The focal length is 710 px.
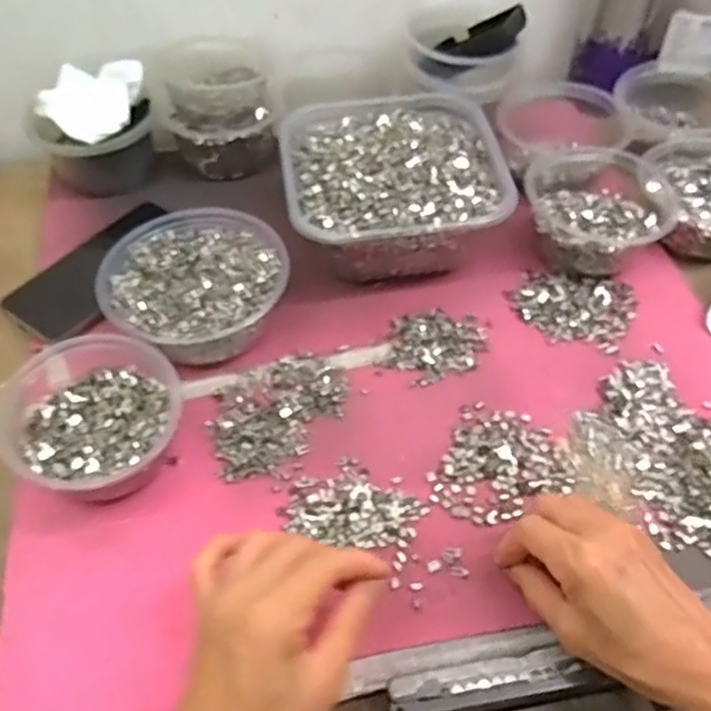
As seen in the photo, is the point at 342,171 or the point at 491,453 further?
the point at 342,171

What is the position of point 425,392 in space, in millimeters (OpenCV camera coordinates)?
(51, 27, 515)

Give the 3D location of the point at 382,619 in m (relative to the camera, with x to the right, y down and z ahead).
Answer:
(0.016, 0.154, 0.415)

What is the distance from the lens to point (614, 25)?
2.201 ft

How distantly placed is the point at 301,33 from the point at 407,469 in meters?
0.441

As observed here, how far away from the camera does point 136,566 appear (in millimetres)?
446

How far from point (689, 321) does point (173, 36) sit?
0.505 meters

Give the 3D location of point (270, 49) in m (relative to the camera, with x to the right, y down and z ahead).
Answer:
(-0.079, -0.284, 0.659)

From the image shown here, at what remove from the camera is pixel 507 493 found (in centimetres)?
46.3

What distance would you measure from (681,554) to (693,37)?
1.625ft

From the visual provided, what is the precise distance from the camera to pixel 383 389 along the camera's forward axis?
51.9 centimetres

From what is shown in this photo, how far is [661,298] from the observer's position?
56.2cm

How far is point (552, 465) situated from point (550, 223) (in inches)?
7.55

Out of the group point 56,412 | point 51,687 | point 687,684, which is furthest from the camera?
point 56,412

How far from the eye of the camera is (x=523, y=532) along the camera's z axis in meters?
0.387

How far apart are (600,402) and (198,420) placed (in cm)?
28.5

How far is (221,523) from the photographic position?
46.1 cm

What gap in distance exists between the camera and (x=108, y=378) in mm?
489

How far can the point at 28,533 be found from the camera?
0.455 meters

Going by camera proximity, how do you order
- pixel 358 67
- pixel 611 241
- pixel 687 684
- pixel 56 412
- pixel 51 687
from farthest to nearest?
pixel 358 67
pixel 611 241
pixel 56 412
pixel 51 687
pixel 687 684

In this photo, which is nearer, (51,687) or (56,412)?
(51,687)

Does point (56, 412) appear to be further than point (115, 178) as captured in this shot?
No

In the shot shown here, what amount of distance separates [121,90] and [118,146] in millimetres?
48
